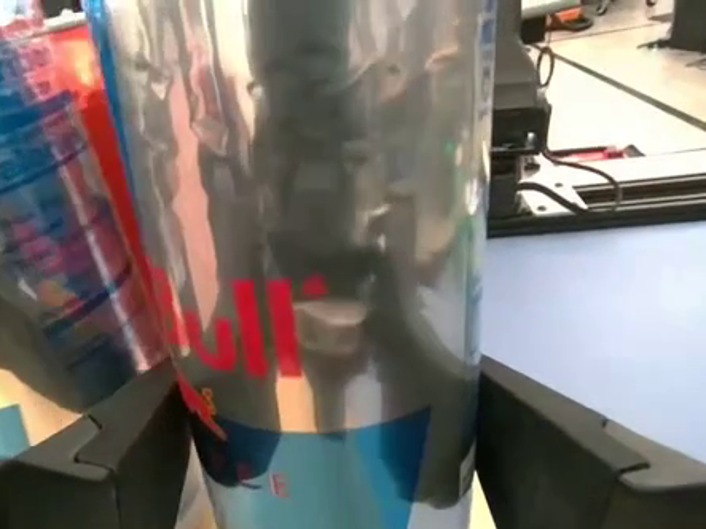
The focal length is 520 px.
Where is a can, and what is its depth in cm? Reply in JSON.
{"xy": [302, 118], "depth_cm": 6.0}
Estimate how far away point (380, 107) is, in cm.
6.0
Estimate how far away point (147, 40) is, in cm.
6.0
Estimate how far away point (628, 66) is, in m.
3.962
